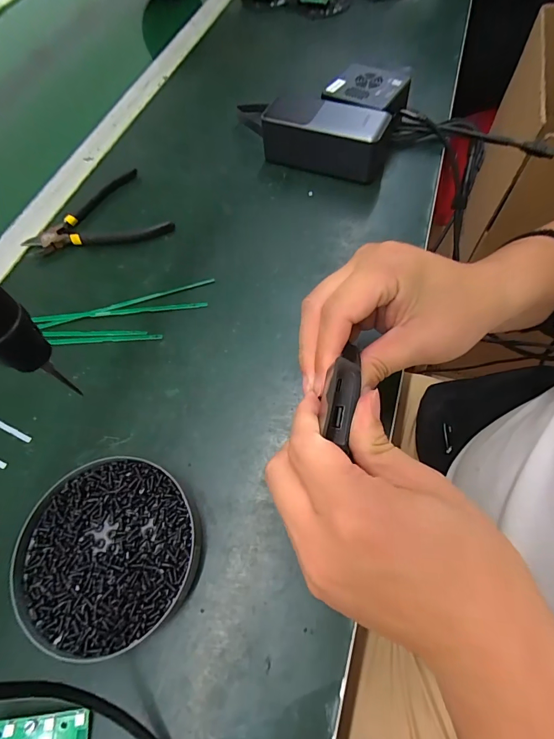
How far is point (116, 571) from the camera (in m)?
0.232
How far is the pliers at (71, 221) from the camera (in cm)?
40.5
